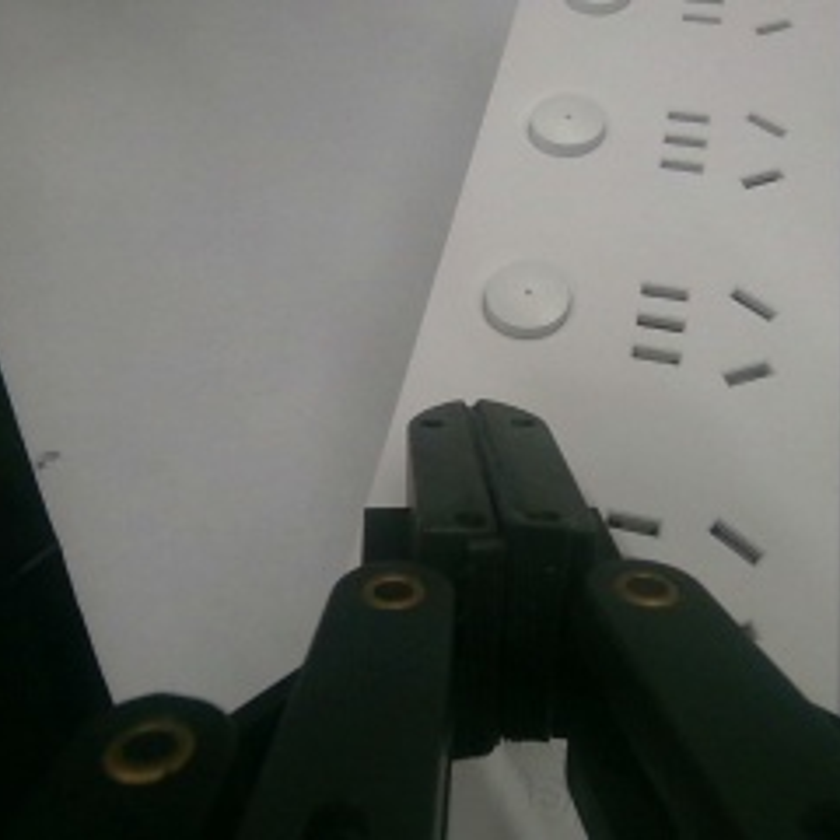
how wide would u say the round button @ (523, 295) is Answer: 0.5 inches
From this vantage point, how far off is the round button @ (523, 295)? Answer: 5.0 inches
